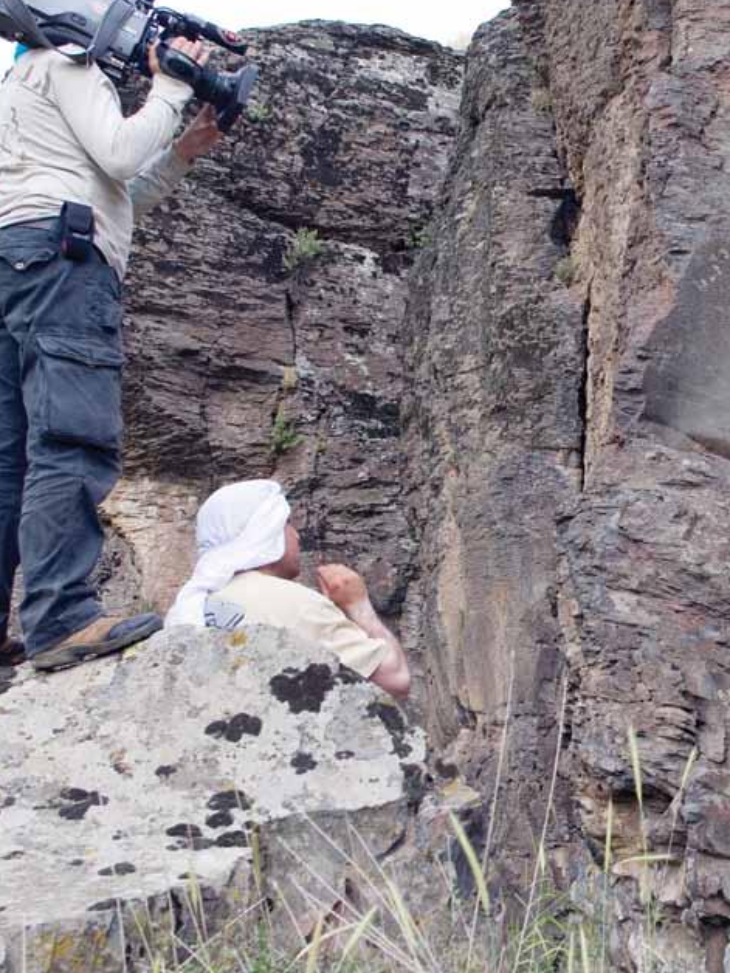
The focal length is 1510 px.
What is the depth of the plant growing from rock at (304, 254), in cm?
727.3
